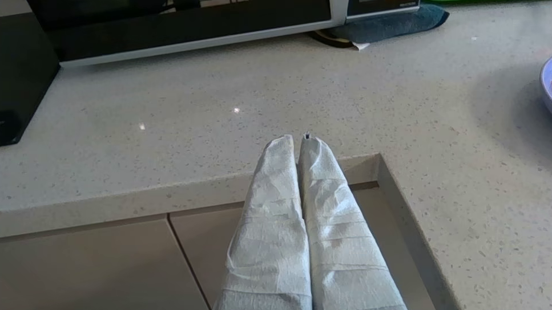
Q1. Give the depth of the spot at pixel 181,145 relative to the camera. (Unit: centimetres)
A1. Around 38.4 centimetres

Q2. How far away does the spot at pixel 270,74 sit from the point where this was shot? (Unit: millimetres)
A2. Around 467 millimetres

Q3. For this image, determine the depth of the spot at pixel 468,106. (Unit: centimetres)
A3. Around 38.6 centimetres

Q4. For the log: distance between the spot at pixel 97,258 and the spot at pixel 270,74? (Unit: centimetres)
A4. Around 29.1 centimetres

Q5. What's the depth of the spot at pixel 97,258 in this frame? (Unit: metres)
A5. Around 0.368 metres

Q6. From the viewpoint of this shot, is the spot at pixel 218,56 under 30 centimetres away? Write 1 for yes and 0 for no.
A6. 0

